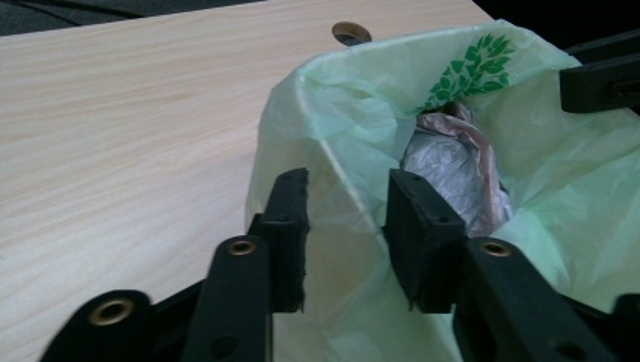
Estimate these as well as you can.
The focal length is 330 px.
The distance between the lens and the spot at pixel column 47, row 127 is 247 millimeters.
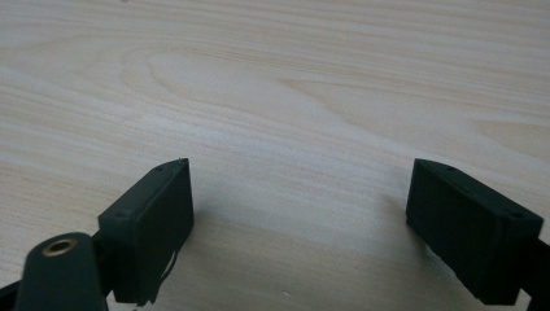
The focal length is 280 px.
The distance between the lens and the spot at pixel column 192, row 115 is 125 millimeters.
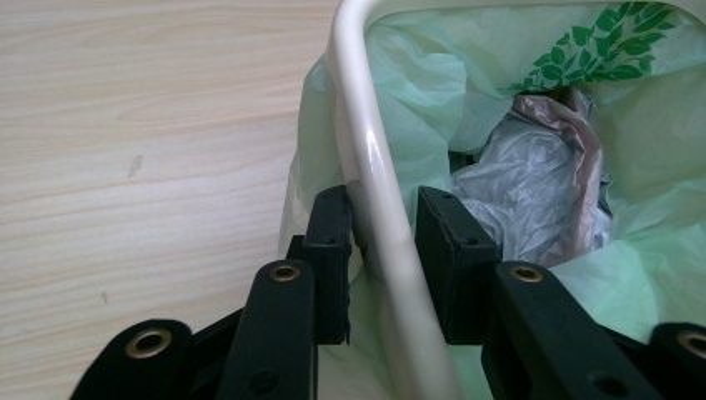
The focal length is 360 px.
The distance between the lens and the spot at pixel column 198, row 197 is 227 millimeters.
